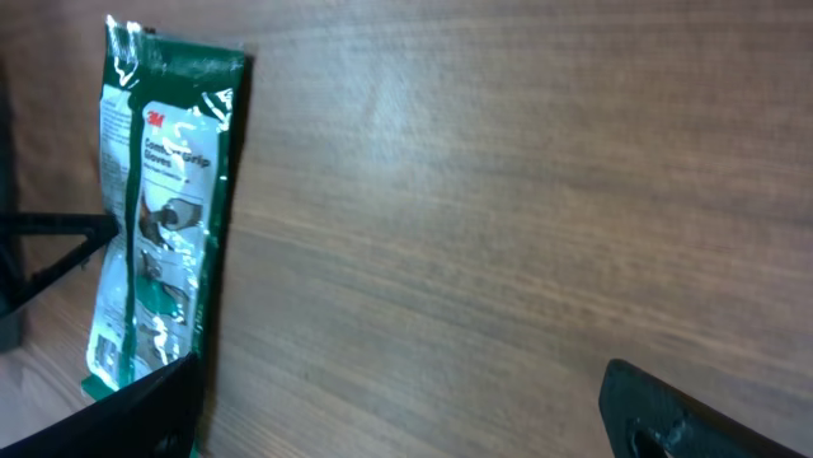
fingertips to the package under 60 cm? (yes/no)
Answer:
yes
